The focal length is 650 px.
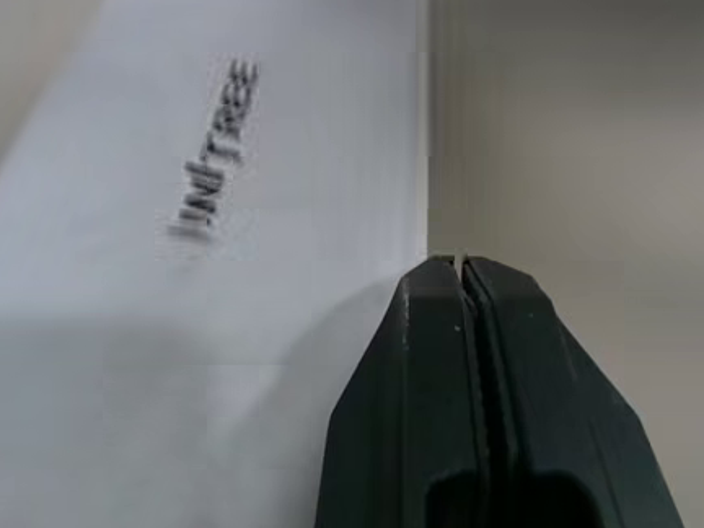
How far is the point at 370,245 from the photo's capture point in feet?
0.38

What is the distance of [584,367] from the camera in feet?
0.23

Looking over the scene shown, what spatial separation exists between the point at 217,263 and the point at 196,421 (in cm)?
2.7

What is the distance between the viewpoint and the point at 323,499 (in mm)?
68

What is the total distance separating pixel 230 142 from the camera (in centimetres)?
12.3

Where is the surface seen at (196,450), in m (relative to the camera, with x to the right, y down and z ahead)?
(-0.021, 0.025, 0.090)

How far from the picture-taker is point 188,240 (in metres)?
0.11

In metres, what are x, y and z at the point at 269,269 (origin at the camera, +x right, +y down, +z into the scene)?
(-0.013, 0.001, 0.108)

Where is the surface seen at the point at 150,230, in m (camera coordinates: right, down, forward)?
(-0.033, -0.006, 0.111)

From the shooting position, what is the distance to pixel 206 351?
0.10m

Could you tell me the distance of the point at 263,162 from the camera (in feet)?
0.40

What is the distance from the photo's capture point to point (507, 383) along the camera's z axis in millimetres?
67

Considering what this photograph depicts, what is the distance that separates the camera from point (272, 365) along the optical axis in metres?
0.10

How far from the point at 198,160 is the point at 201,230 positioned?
0.052 ft

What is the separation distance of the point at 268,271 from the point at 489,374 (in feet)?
0.16
